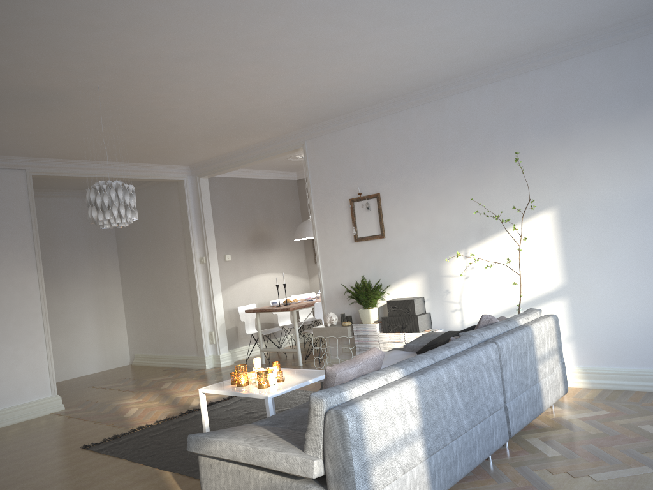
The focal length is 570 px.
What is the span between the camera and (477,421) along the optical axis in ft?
10.2

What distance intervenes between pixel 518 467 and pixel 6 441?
14.8 feet

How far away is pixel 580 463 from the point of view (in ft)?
10.4

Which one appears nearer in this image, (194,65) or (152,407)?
(194,65)

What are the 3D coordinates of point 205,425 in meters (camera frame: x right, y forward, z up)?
(-0.85, 3.97, -1.20)

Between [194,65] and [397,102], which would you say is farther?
[397,102]

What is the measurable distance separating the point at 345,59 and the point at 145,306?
5714 millimetres

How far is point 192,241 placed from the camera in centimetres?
777

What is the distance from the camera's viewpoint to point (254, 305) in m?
8.17

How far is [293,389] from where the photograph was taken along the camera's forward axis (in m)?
3.70

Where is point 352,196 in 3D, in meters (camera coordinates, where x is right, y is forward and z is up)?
(0.28, 6.08, 0.62)

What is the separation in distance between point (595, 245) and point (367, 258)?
2272mm

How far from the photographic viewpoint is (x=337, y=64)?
4.37 meters

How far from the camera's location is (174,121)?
5424 millimetres

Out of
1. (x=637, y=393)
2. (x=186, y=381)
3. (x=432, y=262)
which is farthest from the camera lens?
(x=186, y=381)

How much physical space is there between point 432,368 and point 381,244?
10.1ft

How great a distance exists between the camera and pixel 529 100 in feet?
15.7

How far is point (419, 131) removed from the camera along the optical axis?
18.0ft

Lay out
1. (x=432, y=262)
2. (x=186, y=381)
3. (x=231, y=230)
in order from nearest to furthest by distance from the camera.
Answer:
(x=432, y=262), (x=186, y=381), (x=231, y=230)

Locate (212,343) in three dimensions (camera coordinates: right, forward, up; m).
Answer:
(-1.57, 7.79, -1.23)

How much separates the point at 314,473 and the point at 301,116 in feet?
13.7

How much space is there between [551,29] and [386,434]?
10.8 feet

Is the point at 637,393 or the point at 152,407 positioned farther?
the point at 152,407
